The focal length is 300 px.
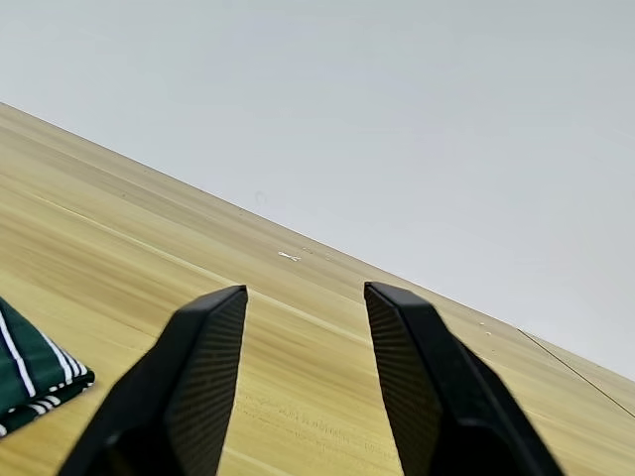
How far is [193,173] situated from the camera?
0.552 meters

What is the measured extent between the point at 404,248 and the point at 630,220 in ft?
1.209

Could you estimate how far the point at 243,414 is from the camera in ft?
0.594

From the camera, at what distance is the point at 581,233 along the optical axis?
0.510 metres

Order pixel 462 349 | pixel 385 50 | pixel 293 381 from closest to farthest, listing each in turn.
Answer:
pixel 462 349 → pixel 293 381 → pixel 385 50

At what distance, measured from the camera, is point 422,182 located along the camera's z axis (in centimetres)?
50.6

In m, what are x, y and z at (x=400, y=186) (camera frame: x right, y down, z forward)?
(0.142, -0.115, 0.515)

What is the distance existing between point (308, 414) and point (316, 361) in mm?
58

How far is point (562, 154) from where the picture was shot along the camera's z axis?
0.472 m

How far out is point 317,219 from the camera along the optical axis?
56.4 centimetres

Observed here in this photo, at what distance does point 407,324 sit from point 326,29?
0.519 meters

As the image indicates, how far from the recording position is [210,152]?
53.6cm

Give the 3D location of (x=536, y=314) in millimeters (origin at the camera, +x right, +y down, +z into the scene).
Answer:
(416, 115, 574)

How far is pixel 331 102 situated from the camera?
481mm

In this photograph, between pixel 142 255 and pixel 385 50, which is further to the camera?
pixel 385 50

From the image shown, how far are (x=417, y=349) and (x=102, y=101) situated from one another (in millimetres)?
672

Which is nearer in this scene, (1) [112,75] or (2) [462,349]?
(2) [462,349]

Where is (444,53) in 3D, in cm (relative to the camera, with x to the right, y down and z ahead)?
(18.6, -29.6, 44.3)

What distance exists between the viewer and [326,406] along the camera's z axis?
215 millimetres

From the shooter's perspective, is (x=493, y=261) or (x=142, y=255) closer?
(x=142, y=255)

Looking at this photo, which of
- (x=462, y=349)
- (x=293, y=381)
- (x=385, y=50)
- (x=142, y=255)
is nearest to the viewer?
(x=462, y=349)

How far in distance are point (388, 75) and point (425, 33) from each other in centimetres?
7.3

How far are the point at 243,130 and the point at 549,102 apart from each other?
1.575 ft
